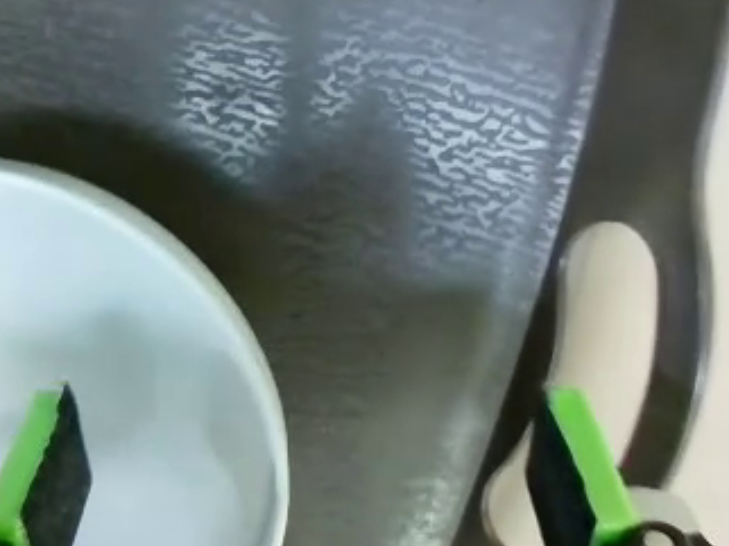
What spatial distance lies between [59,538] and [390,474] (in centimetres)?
10.1

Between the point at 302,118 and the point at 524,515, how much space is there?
0.112 meters

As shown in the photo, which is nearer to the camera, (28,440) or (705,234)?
(28,440)

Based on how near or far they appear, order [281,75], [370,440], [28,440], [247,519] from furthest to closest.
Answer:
[370,440]
[281,75]
[247,519]
[28,440]

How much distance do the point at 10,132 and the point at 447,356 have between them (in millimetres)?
115

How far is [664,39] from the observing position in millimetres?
164

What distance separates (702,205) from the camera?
6.37 inches

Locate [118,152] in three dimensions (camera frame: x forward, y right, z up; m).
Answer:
(0.177, -0.055, 0.026)

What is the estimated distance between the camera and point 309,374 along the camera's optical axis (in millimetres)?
194

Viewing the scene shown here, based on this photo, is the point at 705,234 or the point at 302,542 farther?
the point at 302,542

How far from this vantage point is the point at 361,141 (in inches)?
7.07

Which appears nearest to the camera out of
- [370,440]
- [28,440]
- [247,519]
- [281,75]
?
[28,440]

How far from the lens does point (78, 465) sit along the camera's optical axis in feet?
0.432

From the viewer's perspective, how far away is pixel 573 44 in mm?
176

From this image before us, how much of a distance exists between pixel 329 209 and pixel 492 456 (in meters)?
0.075

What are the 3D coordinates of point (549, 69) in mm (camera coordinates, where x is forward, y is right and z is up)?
(177, 42, 45)

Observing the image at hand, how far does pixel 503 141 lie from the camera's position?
18.1 cm

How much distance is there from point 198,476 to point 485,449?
0.076m

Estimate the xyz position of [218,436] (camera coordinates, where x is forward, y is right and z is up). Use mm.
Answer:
(155, -28, -32)

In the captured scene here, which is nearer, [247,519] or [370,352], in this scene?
[247,519]

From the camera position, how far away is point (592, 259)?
0.185 metres

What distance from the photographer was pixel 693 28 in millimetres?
158

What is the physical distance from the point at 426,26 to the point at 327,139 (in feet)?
0.109
